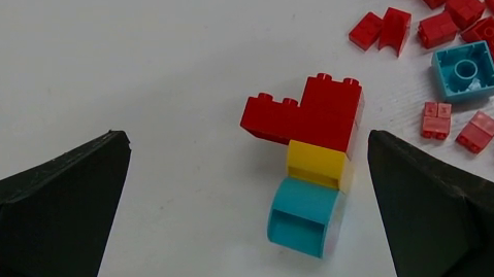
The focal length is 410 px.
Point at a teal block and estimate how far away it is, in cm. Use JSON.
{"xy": [306, 210], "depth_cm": 21.1}
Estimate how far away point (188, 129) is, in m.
0.316
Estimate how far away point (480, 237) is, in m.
0.074
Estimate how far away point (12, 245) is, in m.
0.083
